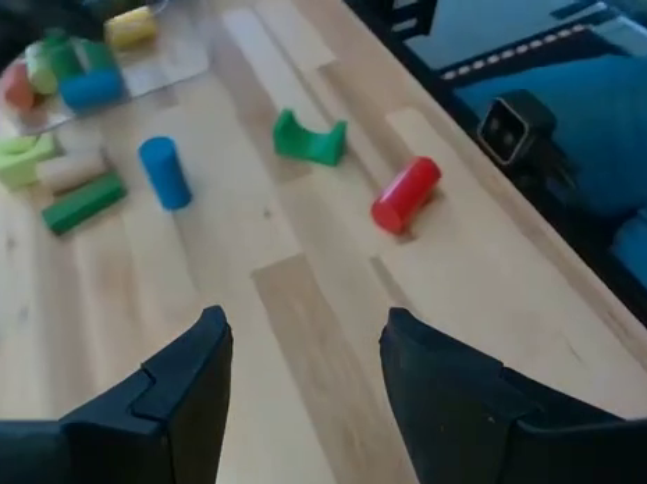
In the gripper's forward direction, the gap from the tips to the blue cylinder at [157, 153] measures 263 millimeters.
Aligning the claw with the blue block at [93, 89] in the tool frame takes 189 millimeters left and 58 millimeters up.
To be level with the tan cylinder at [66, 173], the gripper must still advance 313 millimeters.
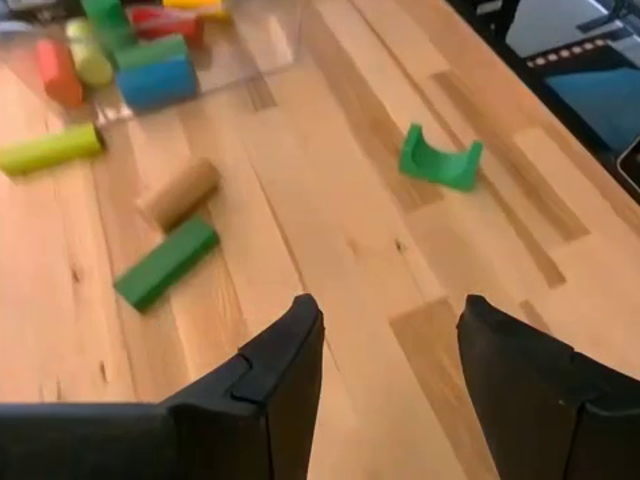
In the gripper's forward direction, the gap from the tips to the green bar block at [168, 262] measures 177 millimeters.
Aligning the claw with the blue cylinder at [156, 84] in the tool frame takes 178 millimeters left and 58 millimeters up.
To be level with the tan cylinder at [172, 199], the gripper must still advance 207 millimeters.
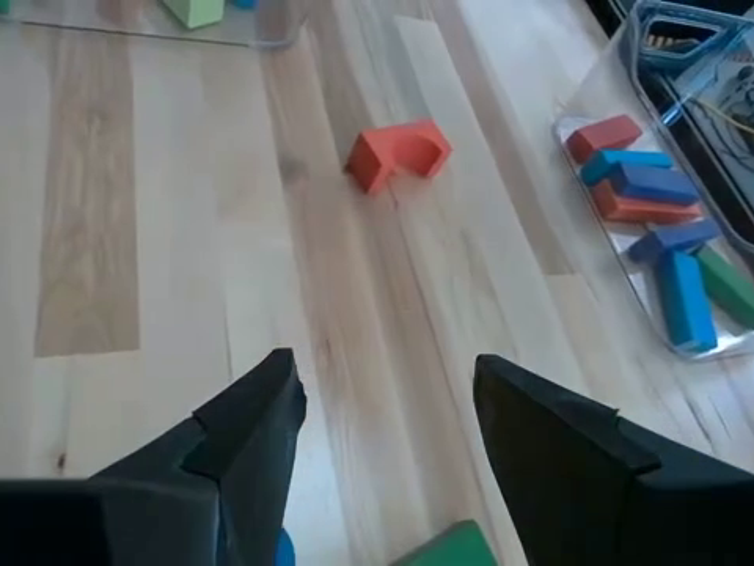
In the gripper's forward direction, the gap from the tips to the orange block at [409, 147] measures 261 millimeters.
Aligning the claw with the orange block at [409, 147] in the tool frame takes 31 millimeters right and 21 millimeters up.
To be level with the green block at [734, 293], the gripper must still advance 261 millimeters.
